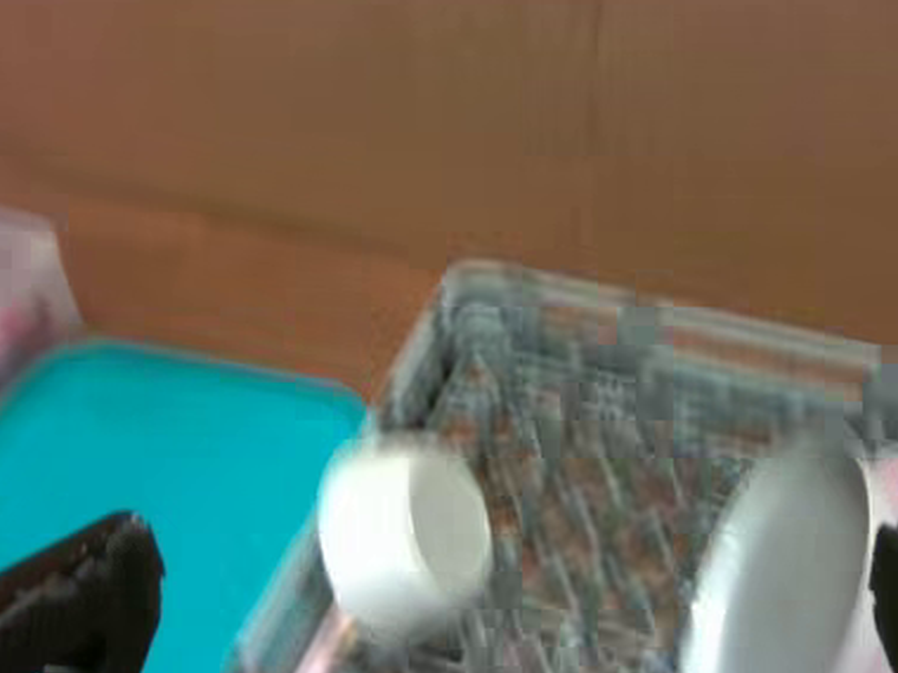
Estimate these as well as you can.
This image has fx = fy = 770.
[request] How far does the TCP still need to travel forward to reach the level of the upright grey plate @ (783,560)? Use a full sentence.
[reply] Only counting the approach direction, the upright grey plate @ (783,560) is forward of the fingertip plane by 10.0 inches.
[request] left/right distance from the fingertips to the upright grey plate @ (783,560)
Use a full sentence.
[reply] The off-center distance of the upright grey plate @ (783,560) from the gripper centerline is 5.9 inches to the right.
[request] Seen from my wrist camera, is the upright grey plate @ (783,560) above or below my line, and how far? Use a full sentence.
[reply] Viewed through the wrist-mounted camera, the upright grey plate @ (783,560) is displaced vertically from the gripper's boresight by 10.0 inches down.
